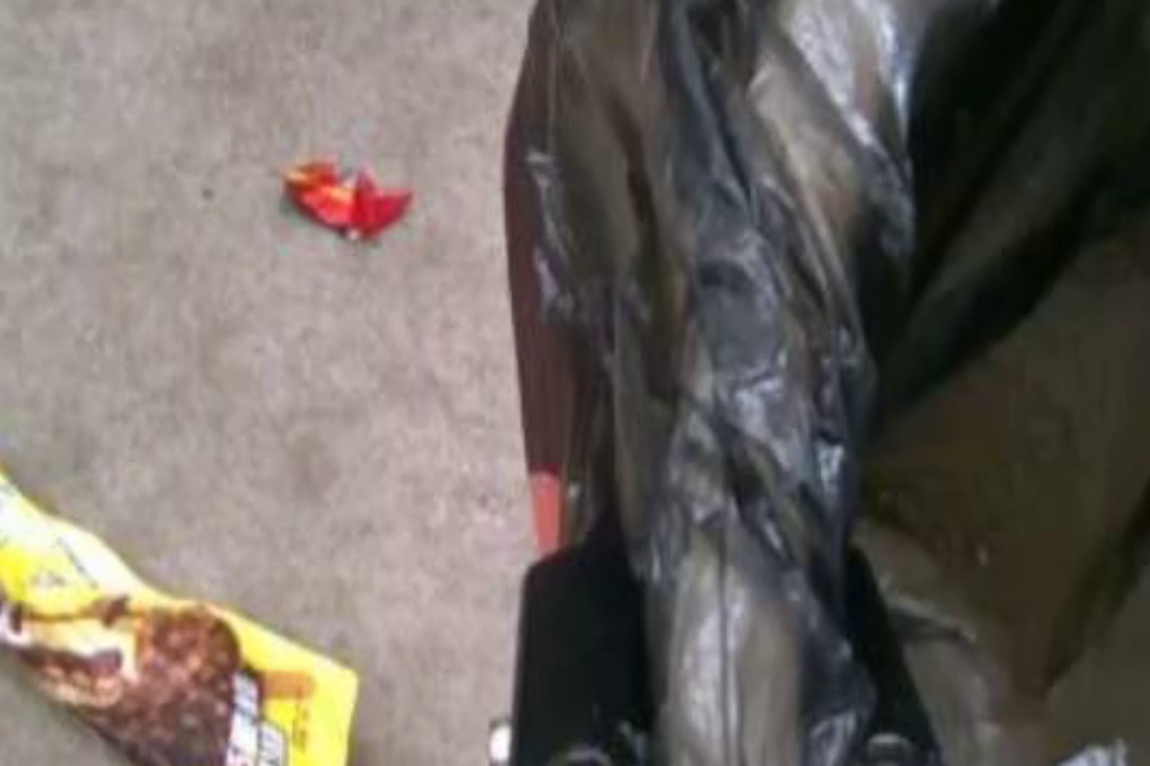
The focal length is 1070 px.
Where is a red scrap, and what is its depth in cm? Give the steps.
Pixel: (349, 199)
Endpoints: (284, 177), (401, 219)
Apparent size = √((401 − 284)² + (219 − 177)²) = 124 px
Real size ≈ 7.0 cm
Depth = focal length × real size / apparent size = 1070 × 7.0 / 124 = 60.4 cm
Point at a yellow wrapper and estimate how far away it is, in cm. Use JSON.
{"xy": [123, 663], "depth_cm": 43.6}
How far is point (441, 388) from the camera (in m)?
0.577
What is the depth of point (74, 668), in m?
0.433
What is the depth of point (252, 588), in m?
0.486
